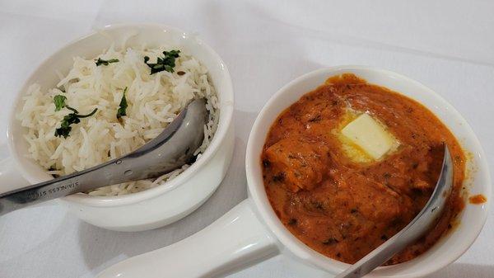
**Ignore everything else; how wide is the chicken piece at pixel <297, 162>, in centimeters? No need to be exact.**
Somewhere near 4 cm.

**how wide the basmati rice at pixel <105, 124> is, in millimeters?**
Roughly 120 mm.

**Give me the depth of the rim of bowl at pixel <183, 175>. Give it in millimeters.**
It's 344 mm away.

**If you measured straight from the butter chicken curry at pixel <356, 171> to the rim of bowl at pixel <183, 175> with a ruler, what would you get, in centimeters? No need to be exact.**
Estimated: 10 cm.

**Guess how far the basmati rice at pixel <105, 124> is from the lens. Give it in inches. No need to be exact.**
15 in from the camera.

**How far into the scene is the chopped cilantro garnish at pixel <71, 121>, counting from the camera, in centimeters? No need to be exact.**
Roughly 38 cm from the viewpoint.

